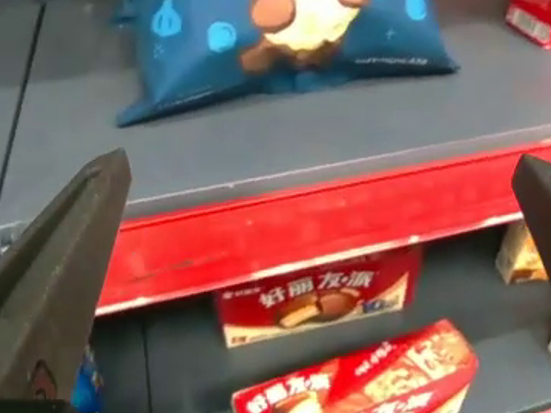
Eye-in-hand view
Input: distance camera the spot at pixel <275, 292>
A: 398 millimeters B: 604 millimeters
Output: B
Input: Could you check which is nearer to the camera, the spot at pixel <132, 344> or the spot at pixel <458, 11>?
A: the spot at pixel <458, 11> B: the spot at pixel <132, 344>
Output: A
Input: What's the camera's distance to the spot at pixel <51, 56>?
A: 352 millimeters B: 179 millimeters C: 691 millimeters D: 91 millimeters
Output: A
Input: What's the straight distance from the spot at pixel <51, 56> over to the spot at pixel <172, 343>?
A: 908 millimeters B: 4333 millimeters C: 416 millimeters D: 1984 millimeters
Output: C
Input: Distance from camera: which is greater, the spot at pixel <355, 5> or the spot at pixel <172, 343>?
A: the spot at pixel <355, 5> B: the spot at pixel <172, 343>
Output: B
